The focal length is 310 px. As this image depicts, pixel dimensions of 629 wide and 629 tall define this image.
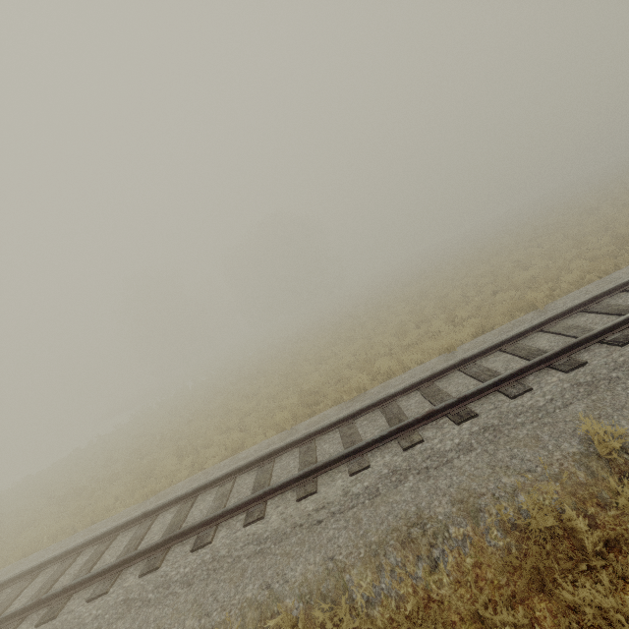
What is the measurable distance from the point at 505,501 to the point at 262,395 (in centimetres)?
1201

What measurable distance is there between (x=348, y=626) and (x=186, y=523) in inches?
180

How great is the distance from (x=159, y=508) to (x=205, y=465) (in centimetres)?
270

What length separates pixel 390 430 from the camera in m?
6.12

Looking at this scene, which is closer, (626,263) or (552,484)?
(552,484)

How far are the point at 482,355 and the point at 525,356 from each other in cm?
100

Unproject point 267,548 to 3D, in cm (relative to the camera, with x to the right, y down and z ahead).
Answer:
(-77, 388, 521)

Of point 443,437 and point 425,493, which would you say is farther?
point 443,437

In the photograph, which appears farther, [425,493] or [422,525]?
[425,493]

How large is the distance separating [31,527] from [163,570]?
11.8 m

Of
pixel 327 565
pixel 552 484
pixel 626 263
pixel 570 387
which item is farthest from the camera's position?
pixel 626 263

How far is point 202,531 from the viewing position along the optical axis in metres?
6.16

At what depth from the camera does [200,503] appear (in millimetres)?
7402

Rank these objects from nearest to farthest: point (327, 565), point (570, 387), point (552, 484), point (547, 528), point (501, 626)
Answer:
point (501, 626)
point (547, 528)
point (552, 484)
point (327, 565)
point (570, 387)

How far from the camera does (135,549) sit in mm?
6742

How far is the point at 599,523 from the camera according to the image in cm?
373

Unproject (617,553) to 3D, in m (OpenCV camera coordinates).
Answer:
(3.31, 2.61, 3.44)

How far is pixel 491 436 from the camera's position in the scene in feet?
17.0

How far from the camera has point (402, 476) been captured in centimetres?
527

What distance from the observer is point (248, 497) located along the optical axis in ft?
20.4
